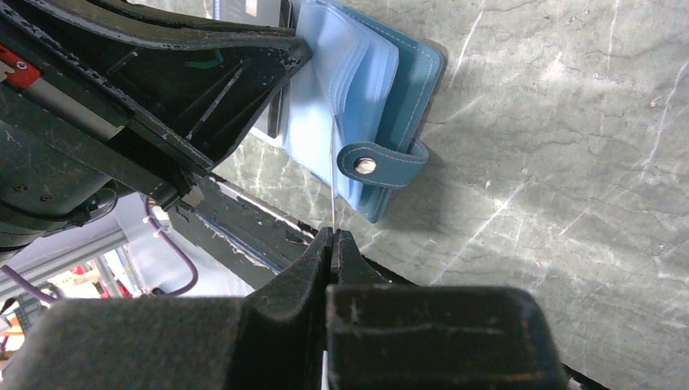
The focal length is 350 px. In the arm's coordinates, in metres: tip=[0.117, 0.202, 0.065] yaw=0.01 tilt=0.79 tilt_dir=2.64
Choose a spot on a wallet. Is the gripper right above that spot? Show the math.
Wallet: pixel (362, 87)
Spot straight below the gripper: (412, 188)
Error right in the picture: about -0.018 m
Error up in the picture: about 0.053 m
Picture right, in the arm's axes = (cos(yaw), sin(yaw)) = (cos(0.01), sin(0.01)) = (1.000, 0.010)
Picture up, in the arm's axes = (-sin(yaw), cos(yaw)) = (-0.010, 1.000)
Move = error right * picture right + error up * picture up = -0.018 * (1.000, 0.010) + 0.053 * (-0.010, 1.000) = (-0.019, 0.053) m
Goal = tip + move = (0.117, 0.202) + (-0.019, 0.053) = (0.098, 0.255) m
Distance to move = sqrt((-0.019)^2 + 0.053^2) = 0.056 m
Lined up (within 0.02 m)? 0.056 >= 0.02, so no
